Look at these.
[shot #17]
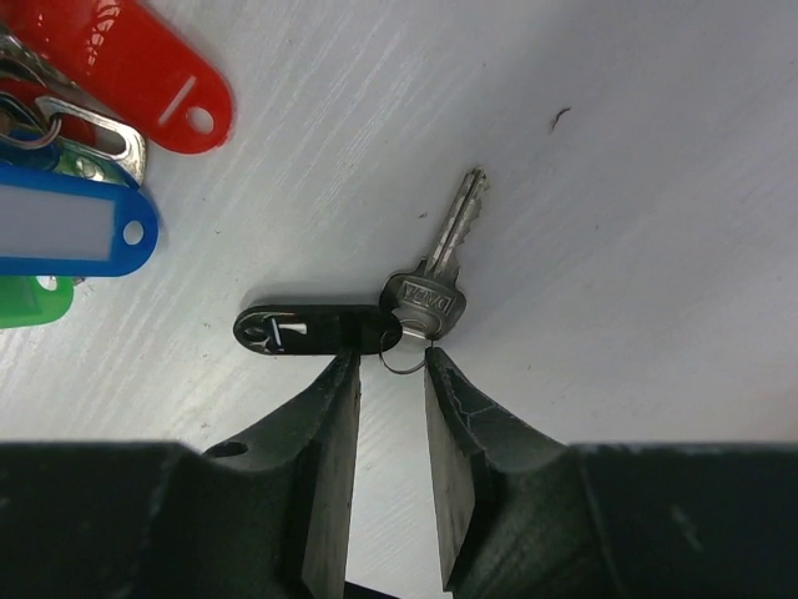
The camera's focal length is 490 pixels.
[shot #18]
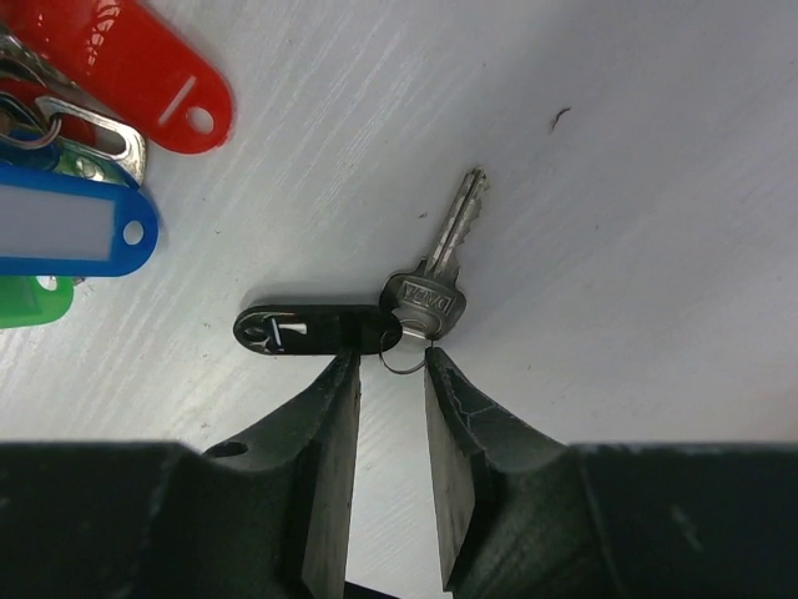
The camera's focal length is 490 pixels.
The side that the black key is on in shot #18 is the left.
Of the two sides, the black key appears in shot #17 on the left.
